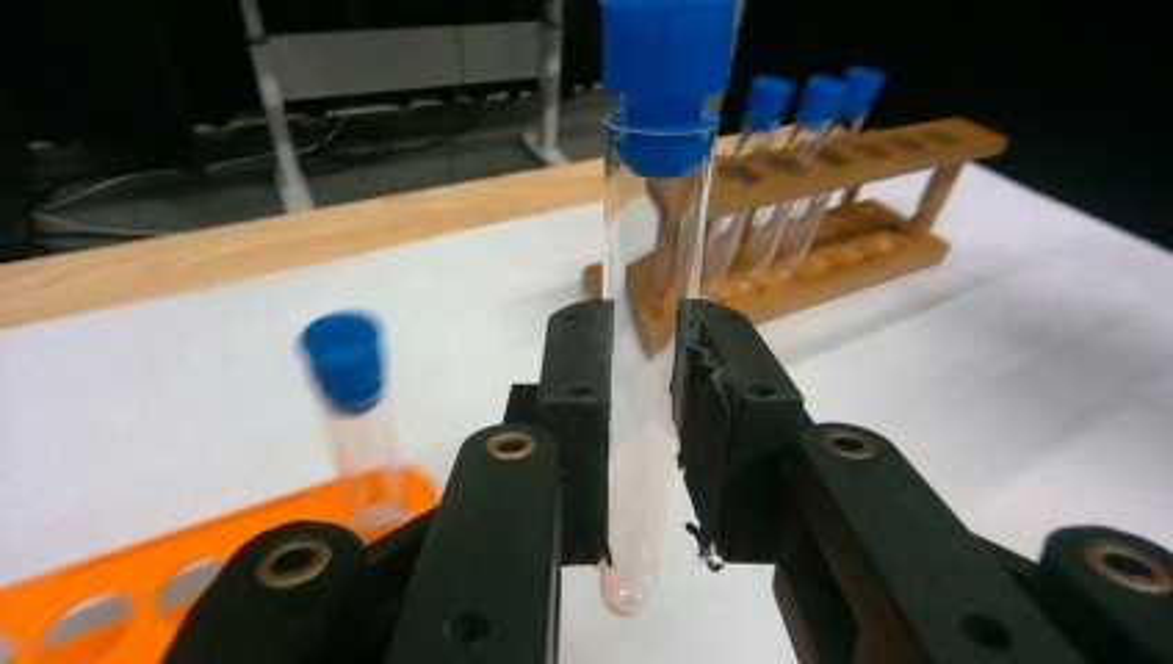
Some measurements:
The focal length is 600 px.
Can I get the width of the blue cap at [338, 338], in cm?
1.3
Which one's nearer, the blue-capped test tube at [670, 34] or the blue cap at [338, 338]?
blue-capped test tube
Please, the length of the blue cap at [338, 338], in cm?
2.1
